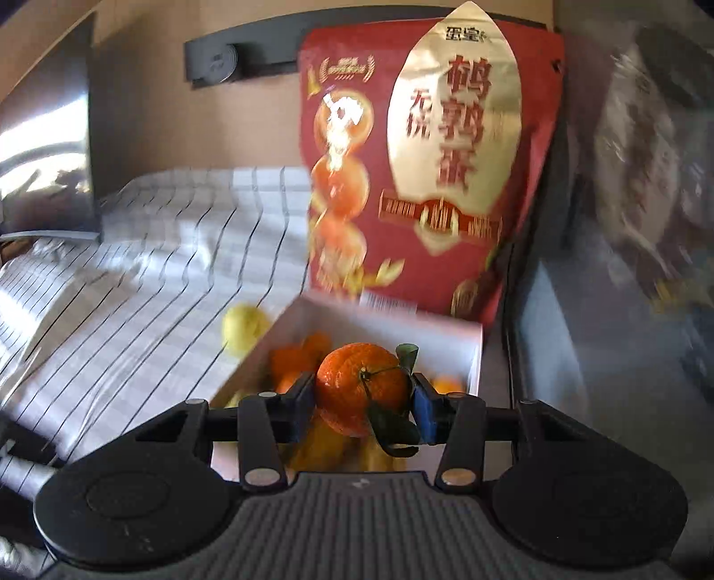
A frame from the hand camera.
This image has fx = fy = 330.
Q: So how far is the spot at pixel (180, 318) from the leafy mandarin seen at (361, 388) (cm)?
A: Around 39.1 centimetres.
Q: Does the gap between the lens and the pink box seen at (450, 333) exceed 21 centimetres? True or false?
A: True.
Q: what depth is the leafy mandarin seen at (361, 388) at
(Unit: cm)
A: Around 12.2 centimetres.
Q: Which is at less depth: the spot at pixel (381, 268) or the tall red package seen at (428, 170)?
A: The tall red package seen at (428, 170).
